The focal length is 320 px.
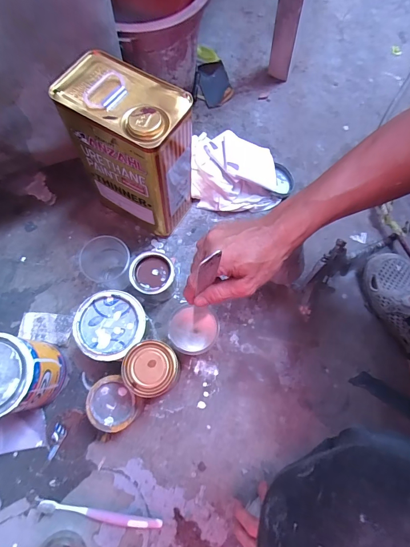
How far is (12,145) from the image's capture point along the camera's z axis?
480mm

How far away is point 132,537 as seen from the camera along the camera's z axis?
0.472 meters

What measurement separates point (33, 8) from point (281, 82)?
0.574 m

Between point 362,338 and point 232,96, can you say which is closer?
point 362,338

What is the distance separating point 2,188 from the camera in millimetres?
647

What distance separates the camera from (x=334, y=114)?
0.756 meters

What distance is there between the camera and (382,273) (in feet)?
1.892

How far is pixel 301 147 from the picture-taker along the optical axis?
0.721 meters

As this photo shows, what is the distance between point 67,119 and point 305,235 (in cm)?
34.8

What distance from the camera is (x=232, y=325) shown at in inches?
22.75

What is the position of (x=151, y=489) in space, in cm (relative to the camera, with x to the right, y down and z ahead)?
(-8.3, 33.1, 49.2)

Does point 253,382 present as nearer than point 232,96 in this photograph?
Yes

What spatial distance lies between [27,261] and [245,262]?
469 millimetres

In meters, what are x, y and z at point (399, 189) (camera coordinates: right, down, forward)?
(0.198, -0.086, 0.327)

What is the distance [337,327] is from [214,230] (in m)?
0.360

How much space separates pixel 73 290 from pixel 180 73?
19.15 inches

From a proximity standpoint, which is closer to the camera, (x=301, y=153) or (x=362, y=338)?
(x=362, y=338)

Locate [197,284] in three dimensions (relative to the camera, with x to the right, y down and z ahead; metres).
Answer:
(-0.008, 0.012, 0.343)

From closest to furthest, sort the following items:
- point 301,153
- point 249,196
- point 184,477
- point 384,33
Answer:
point 184,477 → point 249,196 → point 301,153 → point 384,33

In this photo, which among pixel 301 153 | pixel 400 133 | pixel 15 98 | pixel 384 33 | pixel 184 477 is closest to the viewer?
pixel 400 133

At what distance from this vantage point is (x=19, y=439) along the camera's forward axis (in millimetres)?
505

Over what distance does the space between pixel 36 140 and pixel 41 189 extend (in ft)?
0.569

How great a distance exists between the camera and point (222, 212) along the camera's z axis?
64.6 cm
